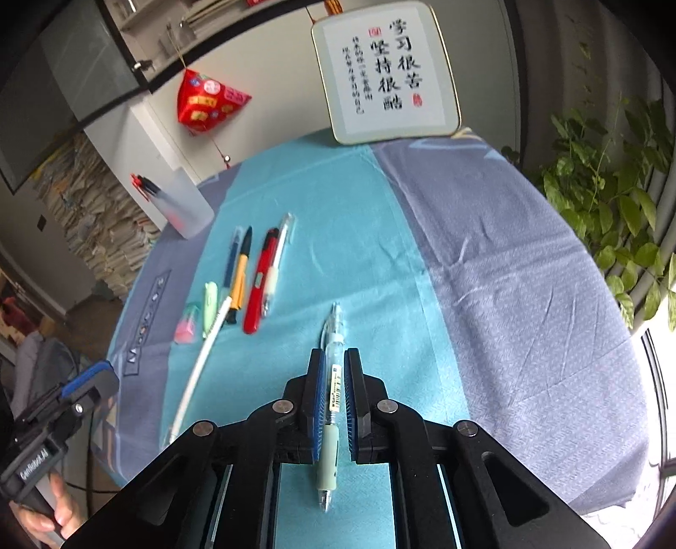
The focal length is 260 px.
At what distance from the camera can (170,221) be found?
1.101ft

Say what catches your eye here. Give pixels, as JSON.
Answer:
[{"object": "clear gel pen", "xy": [332, 380]}]

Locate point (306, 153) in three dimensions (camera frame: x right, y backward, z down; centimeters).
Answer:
(-4.8, -39.2, -22.6)

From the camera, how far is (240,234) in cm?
30.6

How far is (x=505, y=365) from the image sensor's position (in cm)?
12.7

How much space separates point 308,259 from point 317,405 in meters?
0.168

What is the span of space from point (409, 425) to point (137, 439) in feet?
0.893

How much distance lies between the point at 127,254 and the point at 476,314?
146.4 cm

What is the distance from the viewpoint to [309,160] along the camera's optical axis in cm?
36.7

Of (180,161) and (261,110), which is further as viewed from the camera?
(180,161)

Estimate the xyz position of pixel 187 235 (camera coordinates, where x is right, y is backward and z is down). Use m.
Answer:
(-0.233, -0.358, -0.083)

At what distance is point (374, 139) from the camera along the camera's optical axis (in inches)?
13.22

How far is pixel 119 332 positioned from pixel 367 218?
0.382m

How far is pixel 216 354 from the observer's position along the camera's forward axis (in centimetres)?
20.5

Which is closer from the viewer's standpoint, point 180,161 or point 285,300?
point 285,300

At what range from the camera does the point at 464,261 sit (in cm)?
17.7

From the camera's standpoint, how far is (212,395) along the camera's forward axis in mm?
181

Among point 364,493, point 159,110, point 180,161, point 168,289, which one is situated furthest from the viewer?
point 180,161
